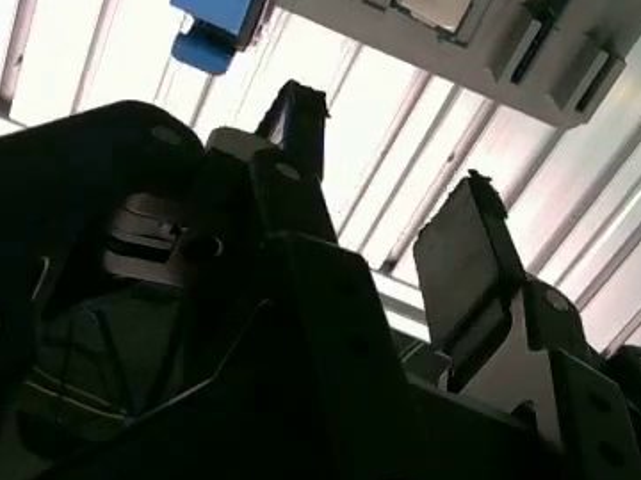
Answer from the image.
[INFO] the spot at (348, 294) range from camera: 8.8 centimeters
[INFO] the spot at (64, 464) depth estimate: 6.4 centimeters
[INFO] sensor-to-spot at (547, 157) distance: 38.7 centimeters
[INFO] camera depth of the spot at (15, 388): 6.8 centimeters
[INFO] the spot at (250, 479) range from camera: 7.0 centimeters
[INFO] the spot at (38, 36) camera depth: 36.9 centimeters
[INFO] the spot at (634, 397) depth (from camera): 11.0 centimeters
